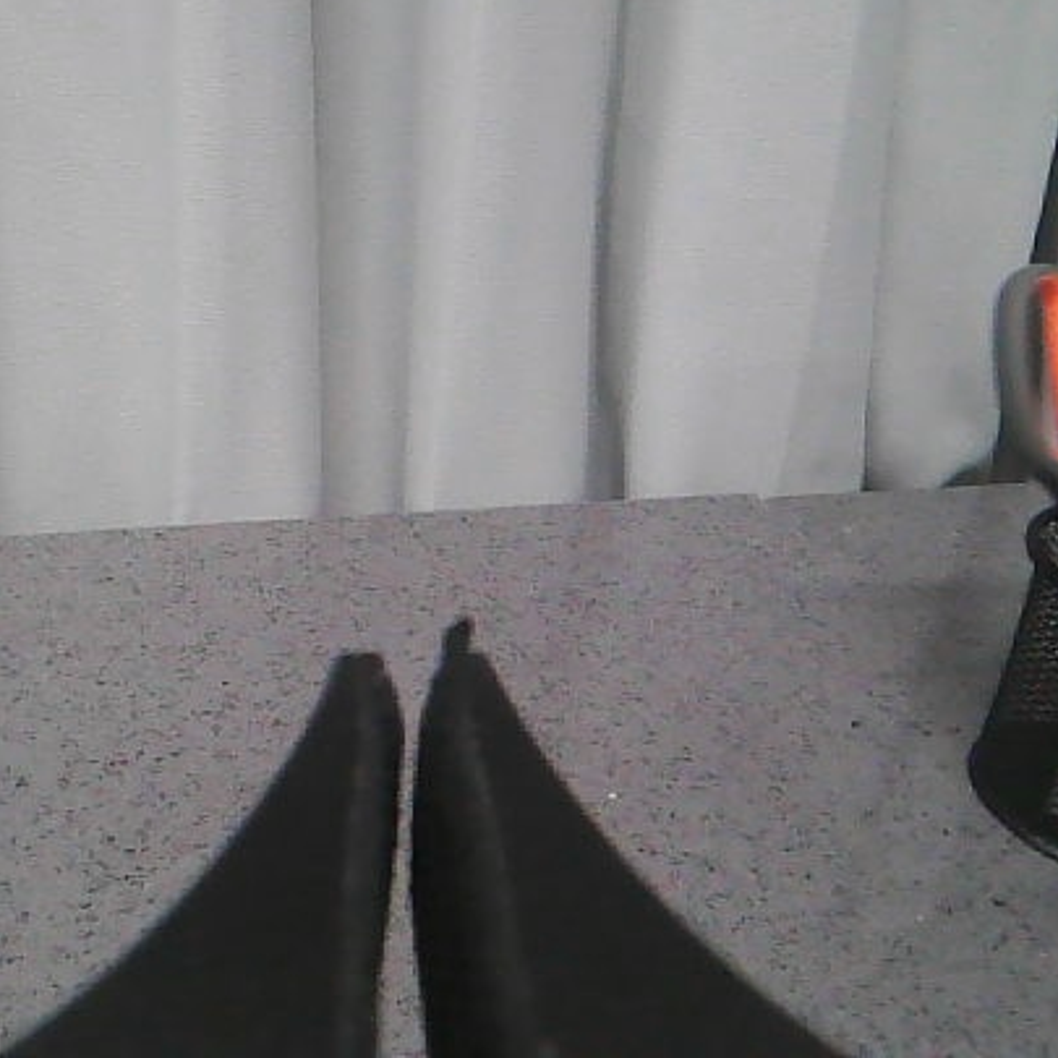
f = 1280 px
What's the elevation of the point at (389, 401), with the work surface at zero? 47 millimetres
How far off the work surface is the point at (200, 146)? 179 millimetres
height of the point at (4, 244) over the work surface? 123 millimetres
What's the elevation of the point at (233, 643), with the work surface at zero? 0 millimetres
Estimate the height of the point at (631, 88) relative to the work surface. 195 millimetres
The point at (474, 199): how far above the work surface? 150 millimetres
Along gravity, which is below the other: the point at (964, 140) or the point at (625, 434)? the point at (625, 434)
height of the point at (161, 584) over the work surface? 0 millimetres
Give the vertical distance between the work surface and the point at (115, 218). 137 millimetres
